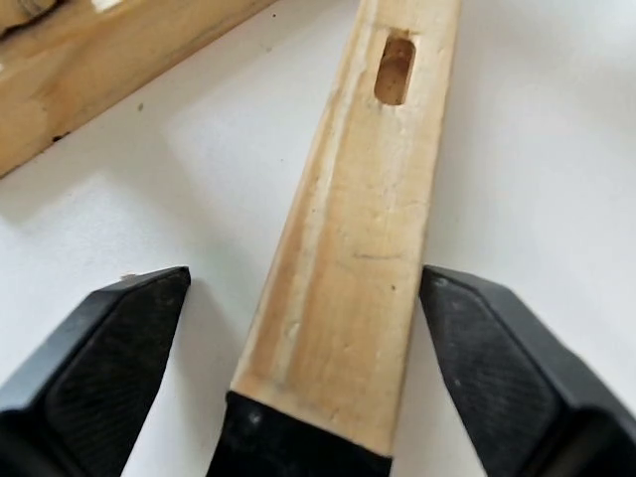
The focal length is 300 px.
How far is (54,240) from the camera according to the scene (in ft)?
0.326

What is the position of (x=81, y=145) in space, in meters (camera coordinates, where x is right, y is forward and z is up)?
(-0.084, 0.110, 0.040)

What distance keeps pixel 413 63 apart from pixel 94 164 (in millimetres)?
115

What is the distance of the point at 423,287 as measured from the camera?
9.1 centimetres

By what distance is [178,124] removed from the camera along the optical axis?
114 mm

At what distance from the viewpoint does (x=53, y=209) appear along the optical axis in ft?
0.337

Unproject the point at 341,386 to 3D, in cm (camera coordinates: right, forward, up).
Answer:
(0.7, 6.9, -3.0)

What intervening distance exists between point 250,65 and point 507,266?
12.4cm

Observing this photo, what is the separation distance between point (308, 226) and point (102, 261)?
0.229ft

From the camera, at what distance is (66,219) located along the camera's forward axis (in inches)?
4.01

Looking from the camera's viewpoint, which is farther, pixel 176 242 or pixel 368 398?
pixel 176 242

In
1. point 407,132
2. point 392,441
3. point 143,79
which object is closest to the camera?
point 392,441

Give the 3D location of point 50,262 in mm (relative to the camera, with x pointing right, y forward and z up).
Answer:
(-84, 97, -2)

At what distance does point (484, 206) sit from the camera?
0.110 metres

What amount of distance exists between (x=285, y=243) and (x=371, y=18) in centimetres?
8.3

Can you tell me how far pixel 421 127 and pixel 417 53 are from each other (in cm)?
2.8

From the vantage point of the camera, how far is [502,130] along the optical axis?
120 millimetres

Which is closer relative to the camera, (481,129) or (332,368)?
(332,368)

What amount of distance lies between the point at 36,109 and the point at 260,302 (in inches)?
3.87

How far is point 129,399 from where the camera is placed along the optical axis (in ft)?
0.222

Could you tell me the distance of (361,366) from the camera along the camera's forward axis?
7.1 centimetres

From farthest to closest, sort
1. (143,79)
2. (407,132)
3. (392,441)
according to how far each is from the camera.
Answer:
(143,79) → (407,132) → (392,441)

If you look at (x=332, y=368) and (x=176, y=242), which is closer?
(x=332, y=368)
